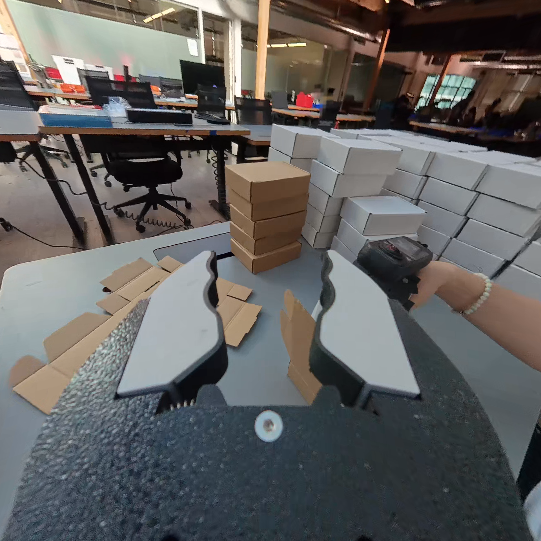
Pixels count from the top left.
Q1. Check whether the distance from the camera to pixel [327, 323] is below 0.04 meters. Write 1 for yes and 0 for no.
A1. 0

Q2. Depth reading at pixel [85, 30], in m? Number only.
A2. 4.57

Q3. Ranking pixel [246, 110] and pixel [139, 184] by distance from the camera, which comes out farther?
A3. pixel [246, 110]

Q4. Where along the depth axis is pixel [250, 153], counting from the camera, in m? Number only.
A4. 1.98

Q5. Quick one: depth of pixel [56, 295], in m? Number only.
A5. 0.43

